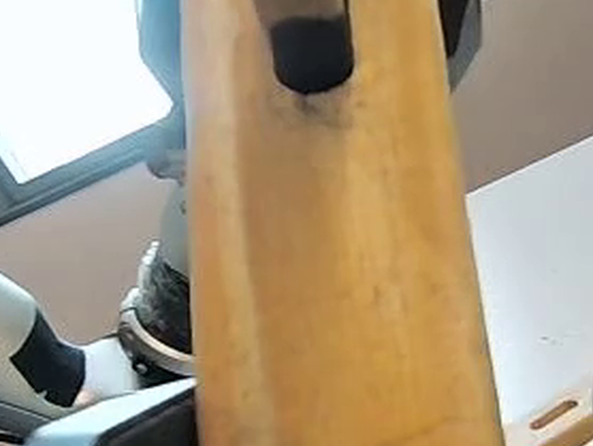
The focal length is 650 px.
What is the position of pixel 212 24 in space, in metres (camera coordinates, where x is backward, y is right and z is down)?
(-0.119, -0.012, -0.031)

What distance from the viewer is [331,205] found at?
9.5 centimetres

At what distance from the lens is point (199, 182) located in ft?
0.362

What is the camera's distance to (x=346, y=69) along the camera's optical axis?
10.2 cm

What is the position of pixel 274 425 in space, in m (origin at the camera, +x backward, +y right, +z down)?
(-0.081, -0.003, 0.025)

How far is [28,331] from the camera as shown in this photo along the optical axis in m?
0.390

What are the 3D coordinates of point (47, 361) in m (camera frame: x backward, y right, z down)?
(-0.391, -0.137, 0.080)

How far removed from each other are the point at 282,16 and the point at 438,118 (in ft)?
0.085

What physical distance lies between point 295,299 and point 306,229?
1.1 cm

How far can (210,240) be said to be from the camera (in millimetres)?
100

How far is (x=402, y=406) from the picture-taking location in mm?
79

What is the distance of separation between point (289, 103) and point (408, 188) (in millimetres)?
22

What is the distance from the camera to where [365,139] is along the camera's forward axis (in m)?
0.098

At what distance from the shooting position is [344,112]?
10.1 cm

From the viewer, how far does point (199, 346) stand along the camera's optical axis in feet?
0.312

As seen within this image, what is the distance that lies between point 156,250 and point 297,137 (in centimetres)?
27.2
